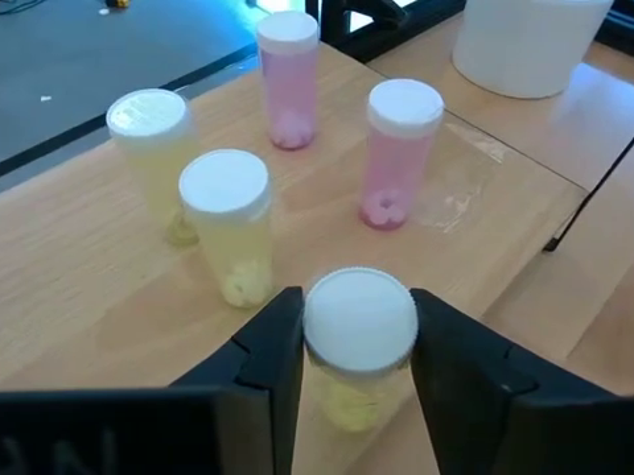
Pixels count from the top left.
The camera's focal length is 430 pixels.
### I'm checking: the point at (x=275, y=60) further than 20 in from the camera?
No

### Camera-to-point at (x=65, y=100) range?
71.6 in

### The point at (x=354, y=78) is how far from the point at (x=275, y=60)?
3.7 in

### what is distance of the point at (x=354, y=78) to the camera
10.5 in

### Range to the point at (x=390, y=296)?
3.8 in

### I need to know which is nearer the camera, the point at (x=470, y=445) or the point at (x=322, y=432).
The point at (x=470, y=445)

